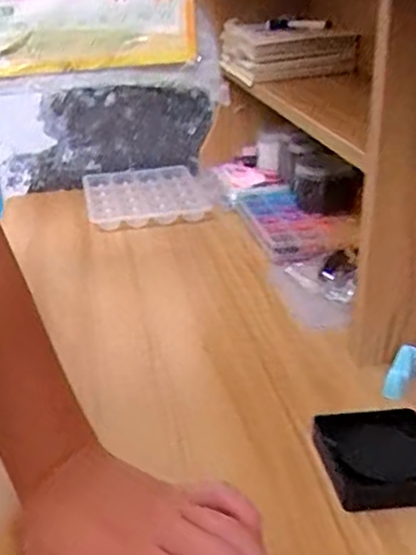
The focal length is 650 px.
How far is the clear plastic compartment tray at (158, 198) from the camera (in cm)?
98.2
